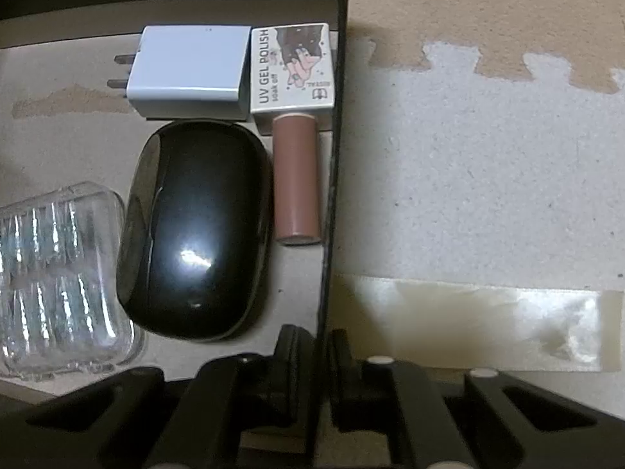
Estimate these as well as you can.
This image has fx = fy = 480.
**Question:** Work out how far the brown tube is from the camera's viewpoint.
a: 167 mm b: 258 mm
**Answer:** a

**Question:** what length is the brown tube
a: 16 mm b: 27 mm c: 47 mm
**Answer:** c

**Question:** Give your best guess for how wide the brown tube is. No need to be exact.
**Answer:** 15 mm

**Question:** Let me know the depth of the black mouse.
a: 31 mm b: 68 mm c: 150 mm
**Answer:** c

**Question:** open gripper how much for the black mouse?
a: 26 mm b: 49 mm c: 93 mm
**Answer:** b

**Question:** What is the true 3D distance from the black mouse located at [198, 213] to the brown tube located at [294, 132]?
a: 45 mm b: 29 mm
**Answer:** a

